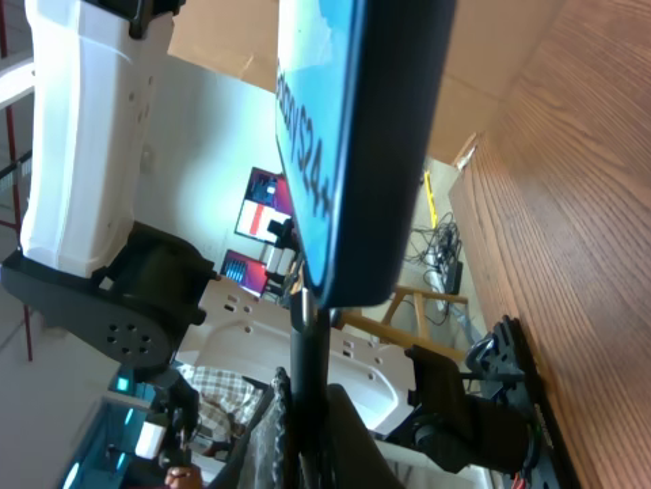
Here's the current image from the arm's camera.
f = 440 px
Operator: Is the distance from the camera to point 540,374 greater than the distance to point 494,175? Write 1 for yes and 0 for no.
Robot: 0
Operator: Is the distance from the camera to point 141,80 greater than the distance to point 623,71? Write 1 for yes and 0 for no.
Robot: 0
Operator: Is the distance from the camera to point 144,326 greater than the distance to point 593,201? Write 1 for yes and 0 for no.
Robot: 0
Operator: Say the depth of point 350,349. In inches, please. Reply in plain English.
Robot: Looks like 15.2 inches.
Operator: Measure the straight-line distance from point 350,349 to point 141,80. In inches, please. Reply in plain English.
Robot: They're about 10.4 inches apart.
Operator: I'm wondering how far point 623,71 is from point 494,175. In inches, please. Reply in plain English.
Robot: They're about 9.5 inches apart.
